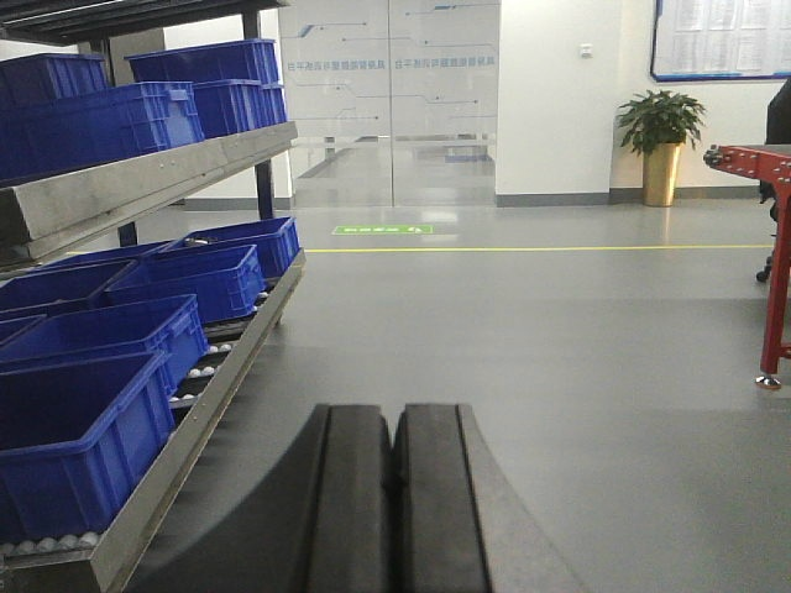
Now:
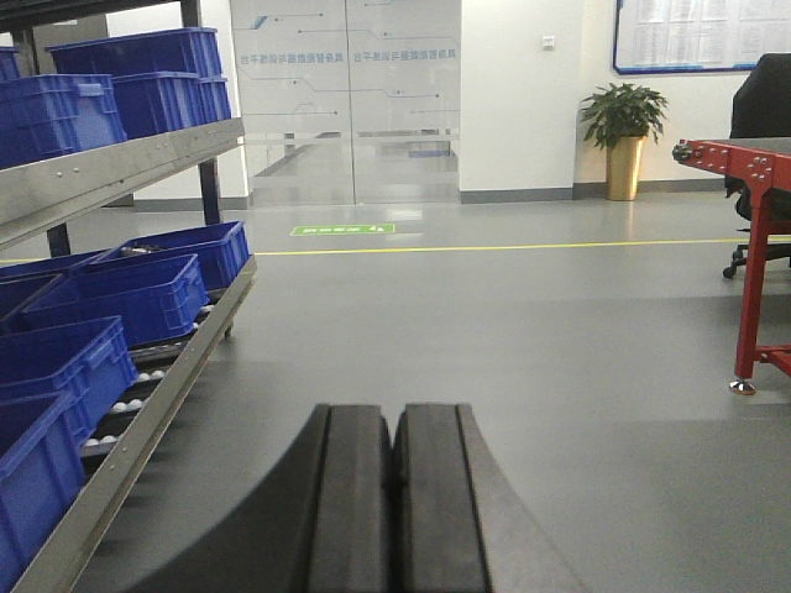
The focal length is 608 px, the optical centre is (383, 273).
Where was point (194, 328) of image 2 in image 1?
[254, 310]
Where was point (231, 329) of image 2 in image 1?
[282, 317]
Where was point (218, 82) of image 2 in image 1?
[275, 88]
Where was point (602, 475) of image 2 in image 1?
[628, 454]
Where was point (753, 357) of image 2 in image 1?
[778, 354]
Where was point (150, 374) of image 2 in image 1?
[218, 347]
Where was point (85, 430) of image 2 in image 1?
[169, 389]
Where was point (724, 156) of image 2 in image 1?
[753, 160]
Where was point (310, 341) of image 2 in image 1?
[353, 331]
